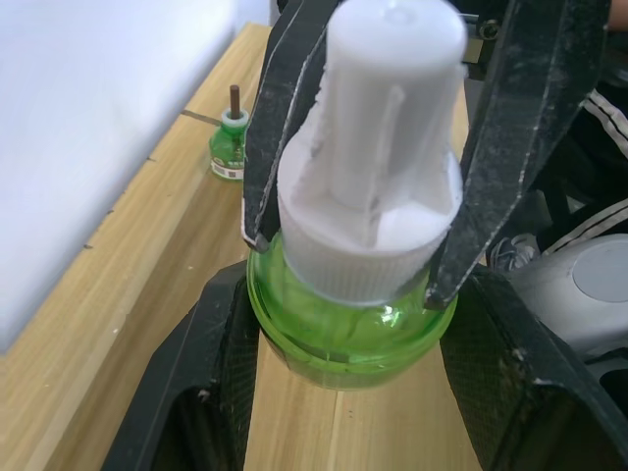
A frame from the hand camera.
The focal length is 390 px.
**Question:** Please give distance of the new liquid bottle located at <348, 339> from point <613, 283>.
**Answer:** 13.6 inches

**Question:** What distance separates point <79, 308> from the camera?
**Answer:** 10.7 inches

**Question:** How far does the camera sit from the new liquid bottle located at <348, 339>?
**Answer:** 2.6 inches

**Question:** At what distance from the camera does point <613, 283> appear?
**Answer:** 12.3 inches

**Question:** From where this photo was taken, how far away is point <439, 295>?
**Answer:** 2.4 inches

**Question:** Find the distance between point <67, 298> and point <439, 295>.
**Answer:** 11.4 inches

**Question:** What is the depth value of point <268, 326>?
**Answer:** 2.8 inches

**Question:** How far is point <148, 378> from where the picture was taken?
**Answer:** 2.4 inches

